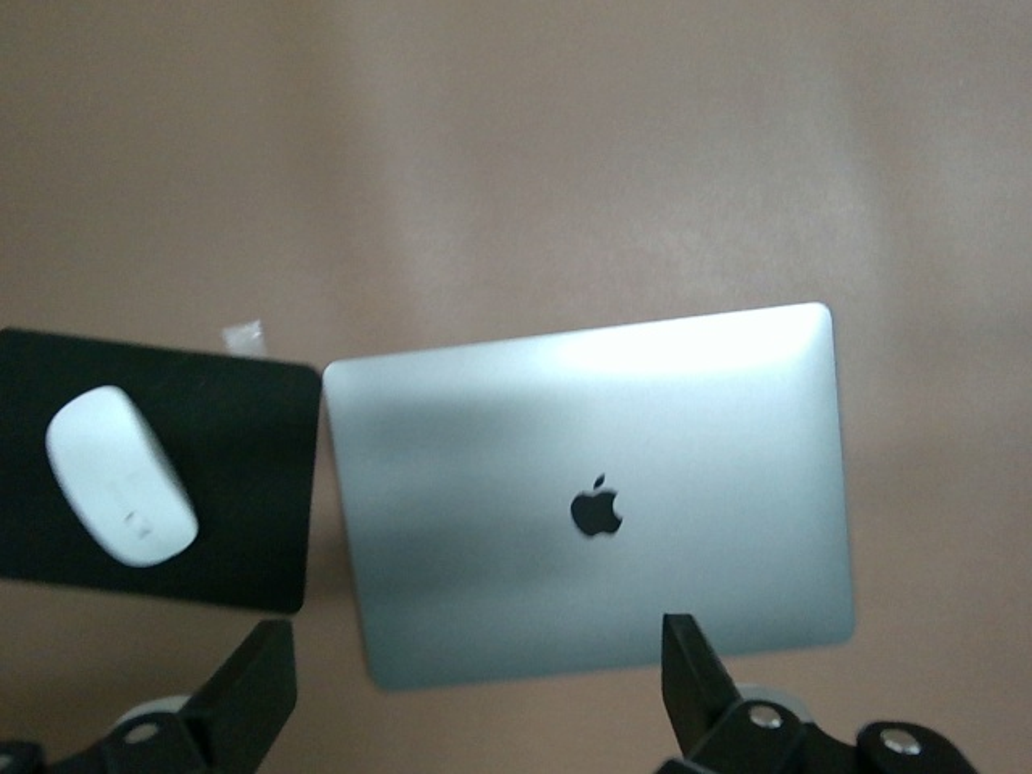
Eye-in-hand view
- How wide is the mouse at <121, 474>, so I know how far to open the claw? (in m) Just the number.
= 0.06
- What size is the mouse at <121, 474> along its longest edge? (in m) Just the number.
= 0.11
- Tell me how far into the scene the mouse at <121, 474> sits, measured from the camera. (in m) Just the number.
= 0.37
